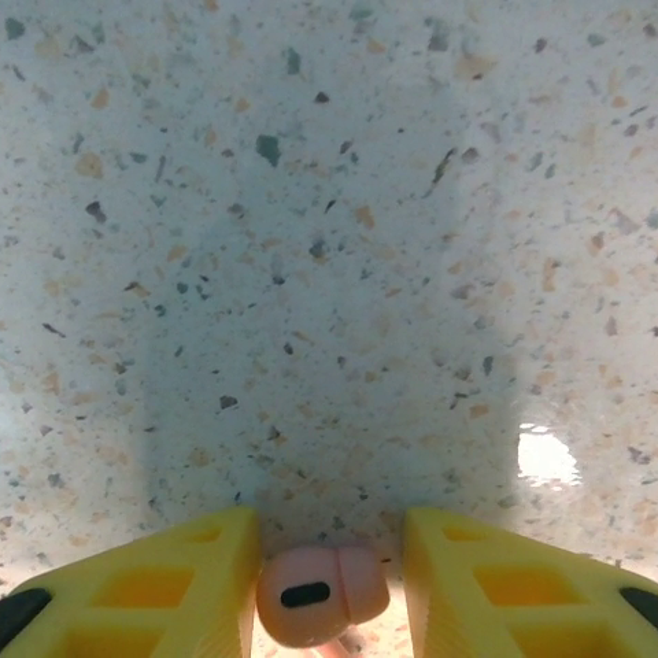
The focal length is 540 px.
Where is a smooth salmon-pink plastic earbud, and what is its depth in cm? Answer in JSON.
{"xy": [314, 590], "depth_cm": 8.0}
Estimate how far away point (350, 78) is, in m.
0.073
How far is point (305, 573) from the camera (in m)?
0.081
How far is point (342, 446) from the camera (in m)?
0.088
